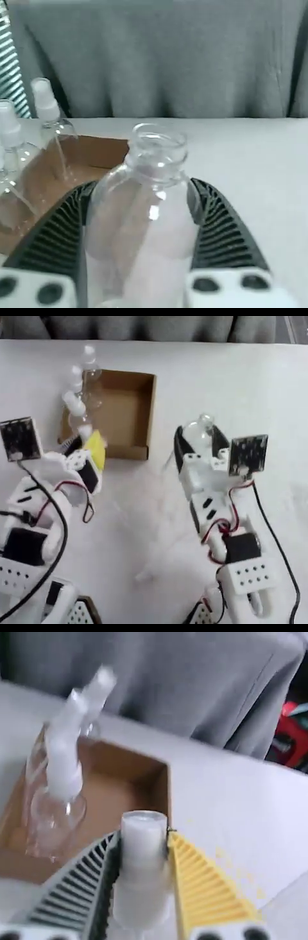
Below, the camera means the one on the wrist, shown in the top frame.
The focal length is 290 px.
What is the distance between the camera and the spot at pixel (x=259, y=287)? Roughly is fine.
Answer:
Close to 75 mm.
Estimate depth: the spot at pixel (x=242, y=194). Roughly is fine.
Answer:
The spot at pixel (x=242, y=194) sits about 353 mm away.
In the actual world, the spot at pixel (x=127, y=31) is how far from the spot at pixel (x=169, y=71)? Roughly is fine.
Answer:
It's about 82 mm.
